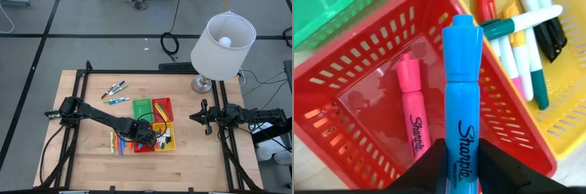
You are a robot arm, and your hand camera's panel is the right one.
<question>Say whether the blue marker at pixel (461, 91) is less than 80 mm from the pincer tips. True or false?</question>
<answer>true</answer>
